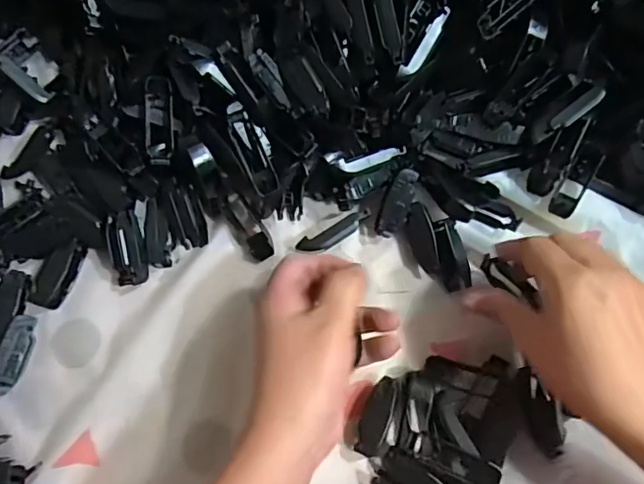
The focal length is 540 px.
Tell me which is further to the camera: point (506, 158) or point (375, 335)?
point (506, 158)

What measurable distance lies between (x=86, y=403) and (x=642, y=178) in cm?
38.5

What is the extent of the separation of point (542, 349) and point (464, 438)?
8.6cm

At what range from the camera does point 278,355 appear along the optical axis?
0.274 meters

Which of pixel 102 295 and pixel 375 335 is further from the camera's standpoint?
pixel 102 295

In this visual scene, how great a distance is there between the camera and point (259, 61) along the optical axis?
13.47 inches

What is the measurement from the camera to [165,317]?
0.364 m

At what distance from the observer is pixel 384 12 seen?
33.2 centimetres

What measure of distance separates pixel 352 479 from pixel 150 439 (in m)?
0.129

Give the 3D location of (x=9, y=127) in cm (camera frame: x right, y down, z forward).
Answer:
(-22.6, -8.3, 39.4)

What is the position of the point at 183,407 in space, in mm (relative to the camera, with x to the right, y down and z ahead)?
(-88, 105, 346)

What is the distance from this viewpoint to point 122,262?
1.163ft

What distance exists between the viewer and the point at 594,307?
267 millimetres

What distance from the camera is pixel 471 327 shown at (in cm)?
36.4

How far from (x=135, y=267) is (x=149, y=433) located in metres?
0.105

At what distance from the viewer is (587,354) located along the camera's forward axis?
26.6cm

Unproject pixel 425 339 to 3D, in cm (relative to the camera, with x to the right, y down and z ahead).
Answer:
(7.0, 6.6, 36.6)

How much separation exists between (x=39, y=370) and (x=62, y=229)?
92 millimetres

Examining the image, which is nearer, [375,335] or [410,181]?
[375,335]

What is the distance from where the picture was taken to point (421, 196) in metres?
0.380

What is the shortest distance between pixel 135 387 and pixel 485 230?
0.254m
